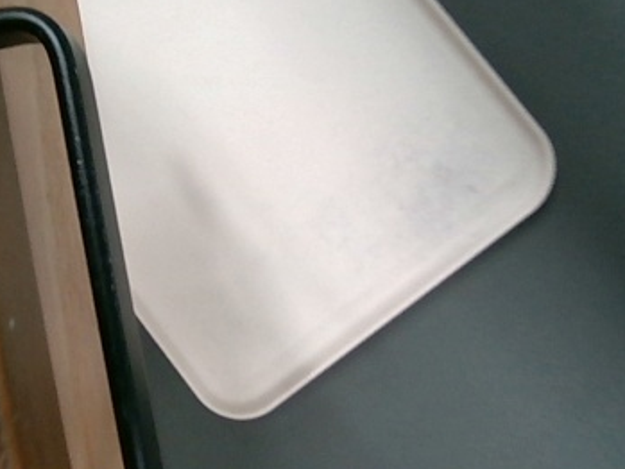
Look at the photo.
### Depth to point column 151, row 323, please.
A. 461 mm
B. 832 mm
A. 461 mm

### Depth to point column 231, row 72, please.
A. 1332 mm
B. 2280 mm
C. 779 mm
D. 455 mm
D. 455 mm

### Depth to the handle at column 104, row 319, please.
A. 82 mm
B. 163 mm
B. 163 mm

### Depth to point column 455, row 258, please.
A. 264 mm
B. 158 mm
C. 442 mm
C. 442 mm

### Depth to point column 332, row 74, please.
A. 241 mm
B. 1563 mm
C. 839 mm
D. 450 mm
D. 450 mm

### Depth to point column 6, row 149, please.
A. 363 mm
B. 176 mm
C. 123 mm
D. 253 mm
B. 176 mm

